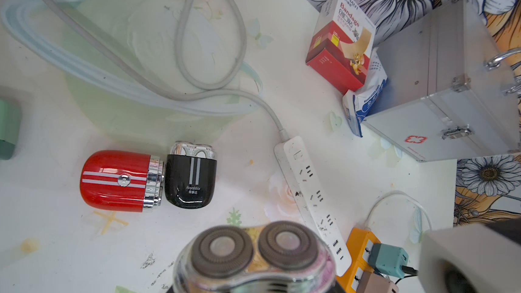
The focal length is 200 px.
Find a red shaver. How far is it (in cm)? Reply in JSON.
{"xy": [120, 181], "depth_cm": 19.5}
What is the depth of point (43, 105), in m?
0.198
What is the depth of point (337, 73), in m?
0.361
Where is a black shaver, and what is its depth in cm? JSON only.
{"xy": [191, 178], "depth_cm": 22.4}
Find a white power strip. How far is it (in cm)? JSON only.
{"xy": [311, 200], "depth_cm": 31.3}
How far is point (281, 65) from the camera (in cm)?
33.9
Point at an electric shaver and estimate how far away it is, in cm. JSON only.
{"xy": [255, 269], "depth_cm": 6.5}
